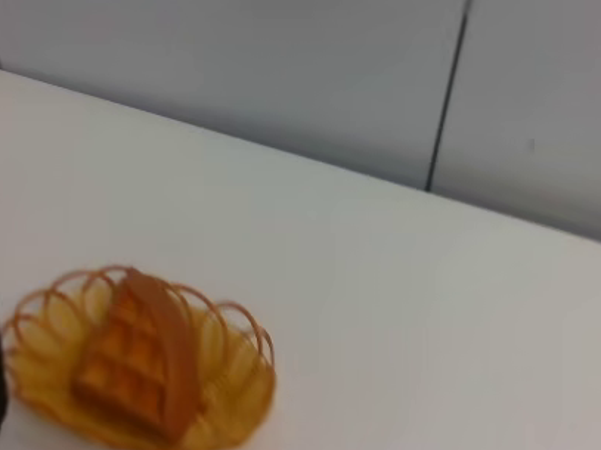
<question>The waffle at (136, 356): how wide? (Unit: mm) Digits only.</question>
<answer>71</answer>
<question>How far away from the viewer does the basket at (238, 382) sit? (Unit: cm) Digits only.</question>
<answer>58.4</answer>
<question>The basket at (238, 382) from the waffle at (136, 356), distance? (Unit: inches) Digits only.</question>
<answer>2.8</answer>
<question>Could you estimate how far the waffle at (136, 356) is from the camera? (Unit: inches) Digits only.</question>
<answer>21.7</answer>
